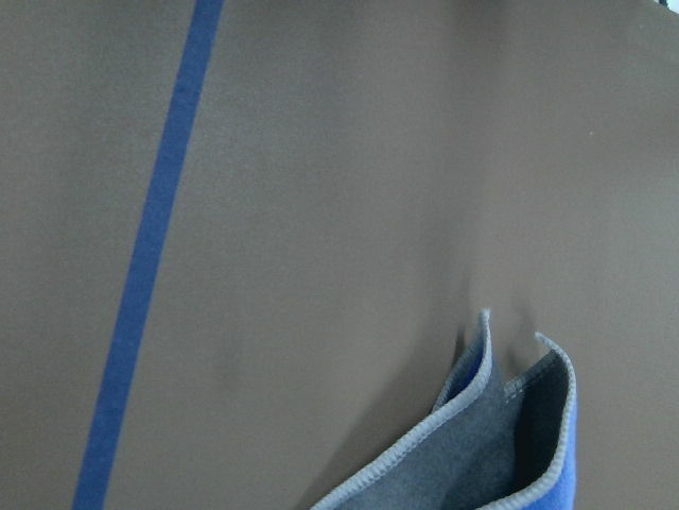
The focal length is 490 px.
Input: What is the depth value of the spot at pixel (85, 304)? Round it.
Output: 18 centimetres
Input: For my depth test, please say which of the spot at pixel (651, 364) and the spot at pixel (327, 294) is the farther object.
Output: the spot at pixel (651, 364)
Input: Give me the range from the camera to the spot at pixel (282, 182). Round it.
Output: 21 centimetres
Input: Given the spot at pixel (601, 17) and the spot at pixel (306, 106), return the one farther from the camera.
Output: the spot at pixel (601, 17)
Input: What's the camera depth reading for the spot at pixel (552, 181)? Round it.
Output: 26 centimetres
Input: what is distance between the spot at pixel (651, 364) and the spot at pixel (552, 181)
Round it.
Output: 12 centimetres
